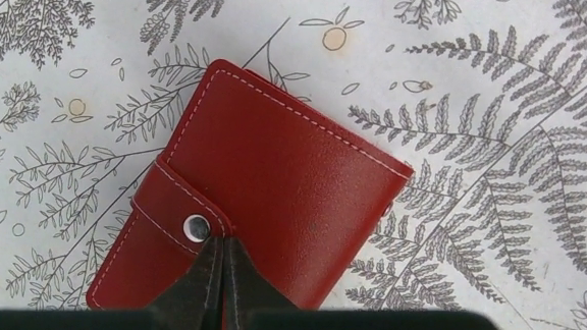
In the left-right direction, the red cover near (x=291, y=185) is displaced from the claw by 2cm to the right.
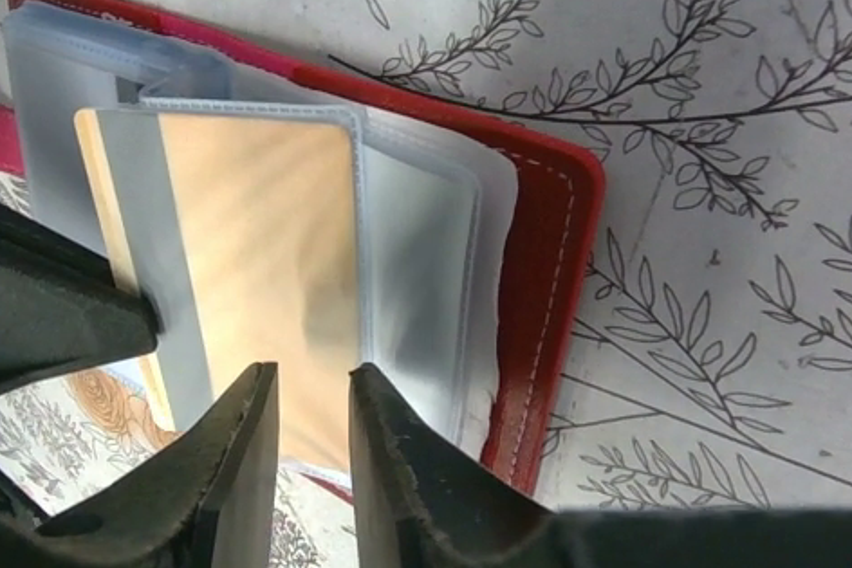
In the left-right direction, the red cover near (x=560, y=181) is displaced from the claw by 4cm to the right.
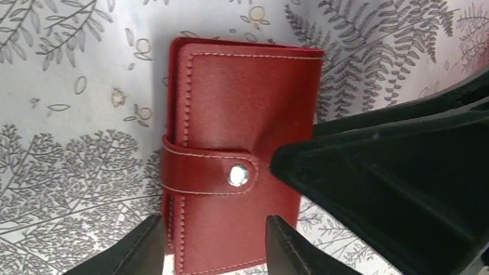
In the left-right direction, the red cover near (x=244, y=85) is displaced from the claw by 1cm to the right.
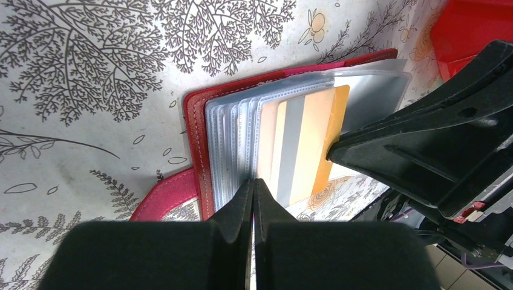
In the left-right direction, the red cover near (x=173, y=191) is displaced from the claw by 4cm to the left.
